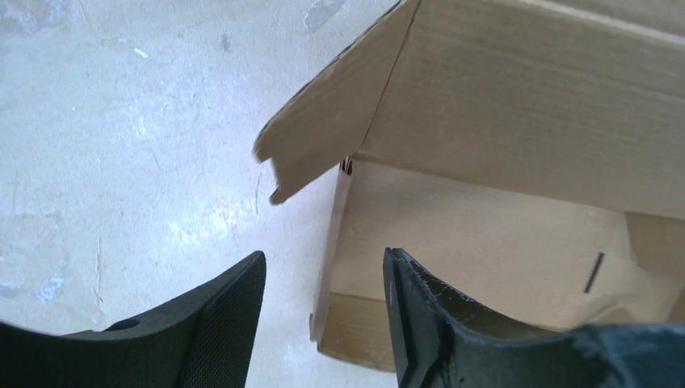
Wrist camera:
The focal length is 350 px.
Relative to the hand, does the box at <493, 111> fall on the left or right?
right
